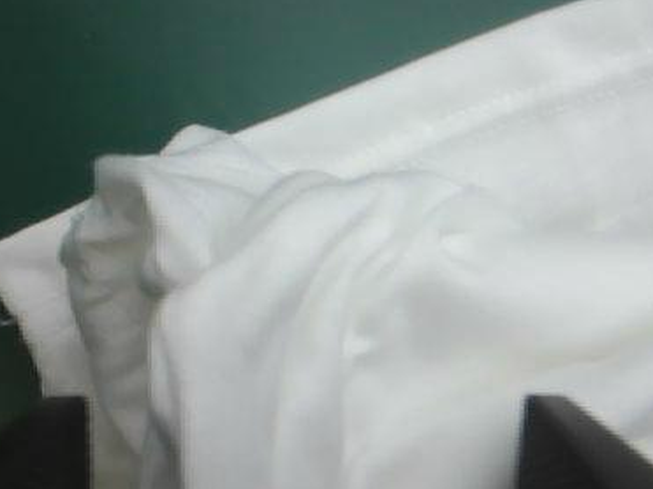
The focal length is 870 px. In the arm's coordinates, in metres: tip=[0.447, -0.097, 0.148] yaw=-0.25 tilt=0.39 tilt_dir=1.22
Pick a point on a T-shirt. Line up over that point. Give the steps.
T-shirt: pixel (594, 203)
Going straight down, the gripper lands at: (298, 381)
Error right in the picture: about 0.066 m
Error up in the picture: about 0.037 m
Picture right, in the arm's axes = (cos(yaw), sin(yaw)) = (cos(-0.25), sin(-0.25)) = (0.969, -0.247)
Picture up, in the arm's axes = (-sin(yaw), cos(yaw)) = (0.247, 0.969)
Move = error right * picture right + error up * picture up = 0.066 * (0.969, -0.247) + 0.037 * (0.247, 0.969) = (0.073, 0.020) m
New position = tip + move = (0.447, -0.097) + (0.073, 0.020) = (0.520, -0.077) m
Distance to move = sqrt(0.073^2 + 0.020^2) = 0.076 m
Already lined up (within 0.02 m)? 0.076 >= 0.02, so no
